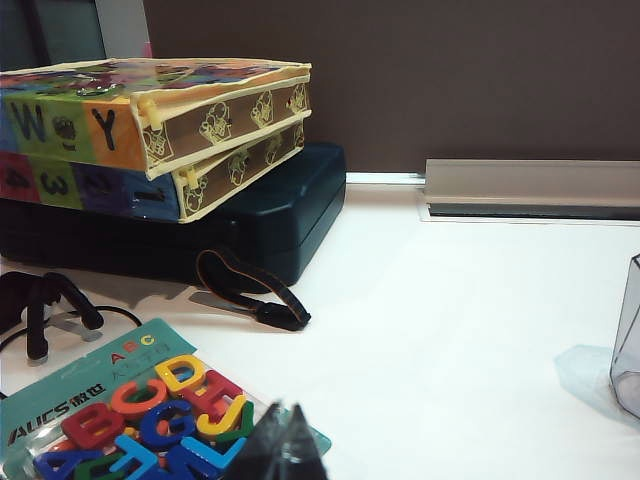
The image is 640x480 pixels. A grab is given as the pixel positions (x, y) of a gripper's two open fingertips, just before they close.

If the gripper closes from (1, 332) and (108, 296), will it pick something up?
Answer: Yes

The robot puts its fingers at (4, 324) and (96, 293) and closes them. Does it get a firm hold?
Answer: Yes

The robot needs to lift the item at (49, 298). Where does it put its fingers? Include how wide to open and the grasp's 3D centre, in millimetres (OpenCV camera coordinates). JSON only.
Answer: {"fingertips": [[12, 325], [96, 298]], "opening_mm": 65, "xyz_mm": [-234, 60, 392]}

